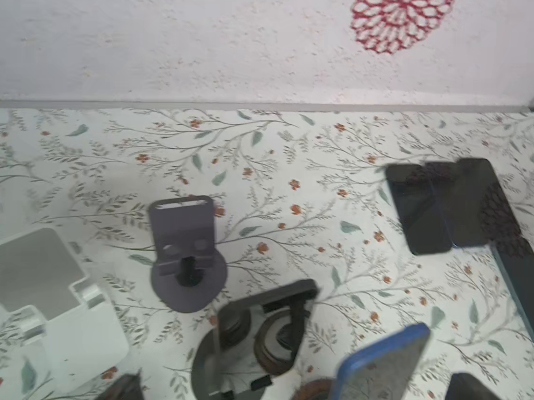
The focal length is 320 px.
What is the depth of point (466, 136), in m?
0.597
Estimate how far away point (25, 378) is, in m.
0.298
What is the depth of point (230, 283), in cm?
37.9
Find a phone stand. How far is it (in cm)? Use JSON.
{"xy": [188, 268], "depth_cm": 32.8}
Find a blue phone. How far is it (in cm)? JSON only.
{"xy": [377, 370], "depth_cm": 19.4}
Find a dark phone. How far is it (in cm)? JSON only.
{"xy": [479, 218], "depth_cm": 49.8}
